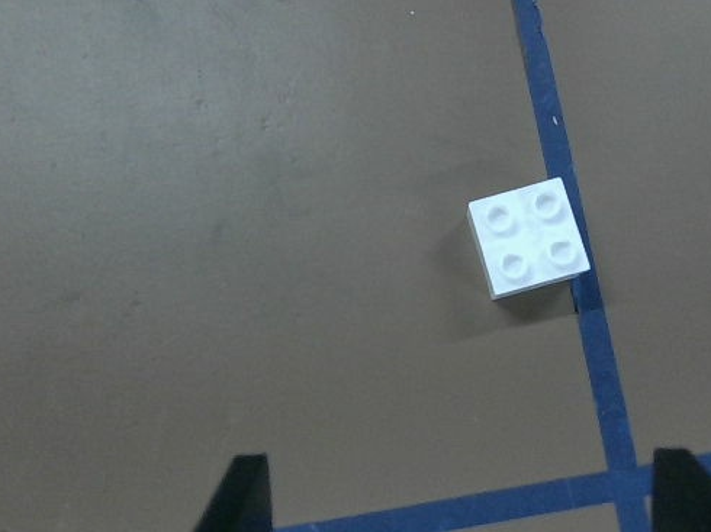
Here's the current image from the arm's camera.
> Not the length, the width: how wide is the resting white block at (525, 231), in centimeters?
It measures about 3.2cm.
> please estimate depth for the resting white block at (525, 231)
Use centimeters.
I'd estimate 21.7cm.
